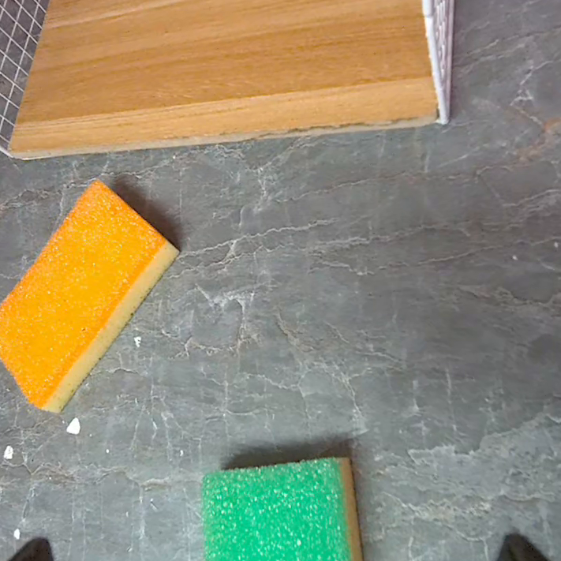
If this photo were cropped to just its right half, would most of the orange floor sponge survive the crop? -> no
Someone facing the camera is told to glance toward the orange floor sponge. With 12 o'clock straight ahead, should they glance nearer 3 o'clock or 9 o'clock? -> 3 o'clock
